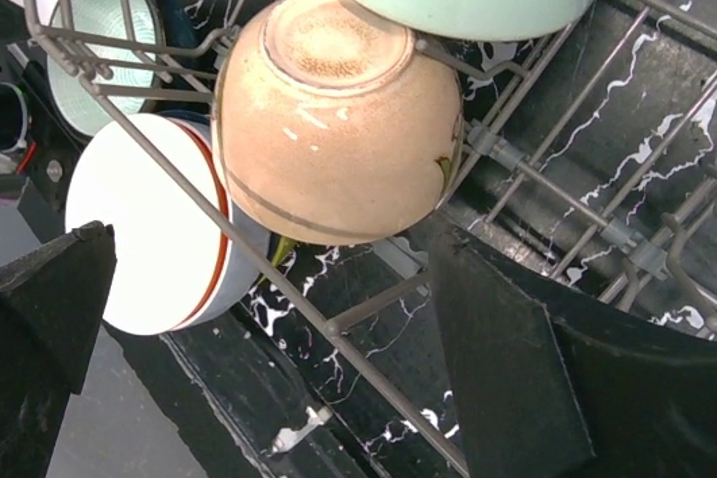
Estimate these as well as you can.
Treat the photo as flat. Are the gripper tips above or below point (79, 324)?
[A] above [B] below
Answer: [A] above
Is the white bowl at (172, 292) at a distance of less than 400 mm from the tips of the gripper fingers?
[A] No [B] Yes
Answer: [B] Yes
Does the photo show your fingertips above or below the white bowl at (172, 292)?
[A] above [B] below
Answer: [A] above
